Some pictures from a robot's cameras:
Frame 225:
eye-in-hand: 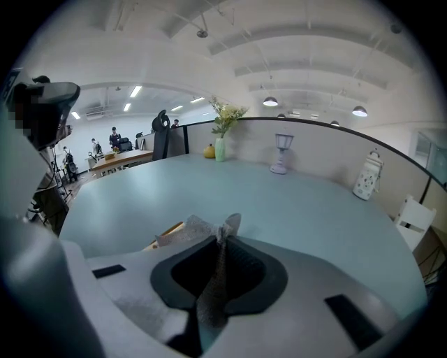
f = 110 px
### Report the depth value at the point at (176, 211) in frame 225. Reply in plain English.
7.7 in.

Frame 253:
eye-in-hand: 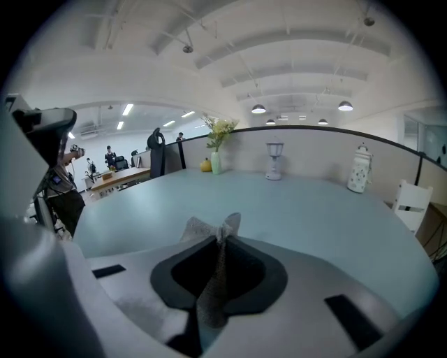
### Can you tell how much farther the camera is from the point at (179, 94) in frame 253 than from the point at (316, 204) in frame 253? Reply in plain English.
76.5 in behind.

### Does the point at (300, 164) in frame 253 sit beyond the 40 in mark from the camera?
no

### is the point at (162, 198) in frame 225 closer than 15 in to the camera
yes

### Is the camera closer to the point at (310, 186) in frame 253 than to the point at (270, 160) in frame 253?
yes

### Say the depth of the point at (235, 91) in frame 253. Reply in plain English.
Somewhere near 149.7 in.

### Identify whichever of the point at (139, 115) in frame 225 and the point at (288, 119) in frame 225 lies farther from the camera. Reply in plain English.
Farther: the point at (139, 115) in frame 225

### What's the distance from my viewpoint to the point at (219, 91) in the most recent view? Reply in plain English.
The camera is 132.4 in from the point at (219, 91) in the most recent view.

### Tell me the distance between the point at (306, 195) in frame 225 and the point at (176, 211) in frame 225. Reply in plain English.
Looks like 13.3 in.

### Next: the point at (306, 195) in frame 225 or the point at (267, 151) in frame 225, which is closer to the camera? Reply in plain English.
Pretty sure it's the point at (306, 195) in frame 225.

